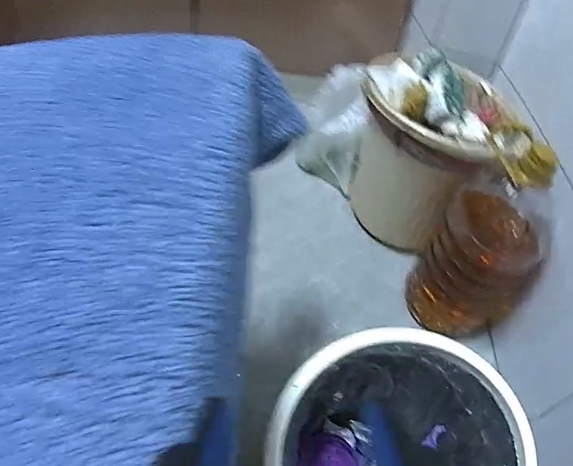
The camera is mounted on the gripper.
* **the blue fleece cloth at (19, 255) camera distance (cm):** 16.3
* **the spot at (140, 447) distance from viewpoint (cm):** 12.1
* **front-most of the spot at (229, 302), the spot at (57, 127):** spot at (229, 302)
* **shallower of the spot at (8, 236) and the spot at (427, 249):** spot at (8, 236)
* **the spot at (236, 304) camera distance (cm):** 18.9
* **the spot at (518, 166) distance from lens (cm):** 49.1
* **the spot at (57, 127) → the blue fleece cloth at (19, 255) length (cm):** 9.0
